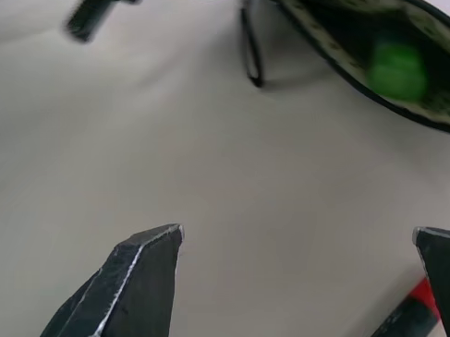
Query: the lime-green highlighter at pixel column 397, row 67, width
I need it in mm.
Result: It's about 31 mm across.
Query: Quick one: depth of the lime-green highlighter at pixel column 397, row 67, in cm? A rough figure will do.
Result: 20 cm.
